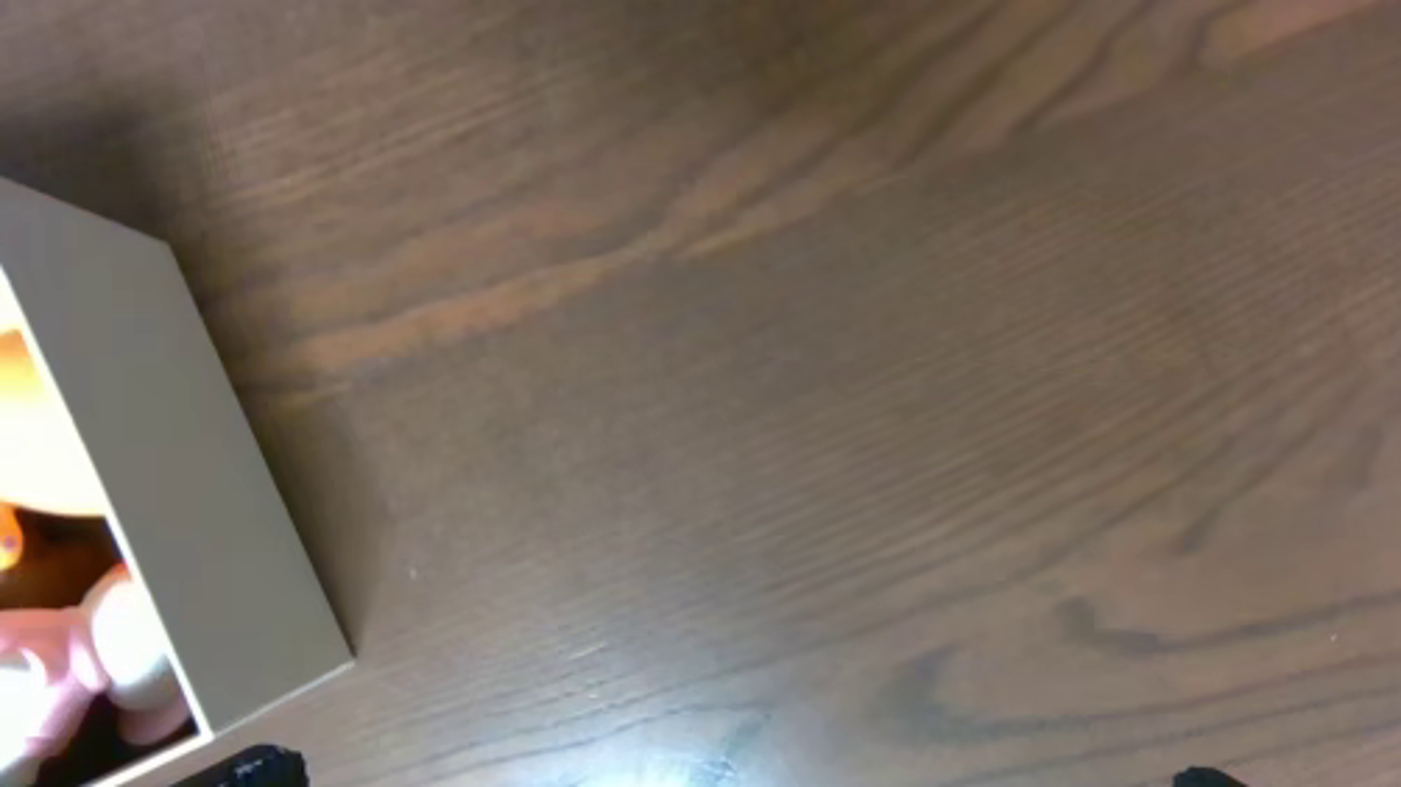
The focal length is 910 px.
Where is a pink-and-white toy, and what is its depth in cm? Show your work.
Pixel: (6, 673)
Edge pixels: (2, 613), (51, 755)
Apparent size = sqrt((51 - 2)^2 + (755 - 613)^2) = 150 px
Actual size: about 5.0 cm
Distance from the camera = focal length * actual size / apparent size = 910 * 5.0 / 150 = 30.3 cm
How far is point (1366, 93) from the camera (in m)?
0.357
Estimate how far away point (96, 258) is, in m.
0.311
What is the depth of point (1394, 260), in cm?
35.8
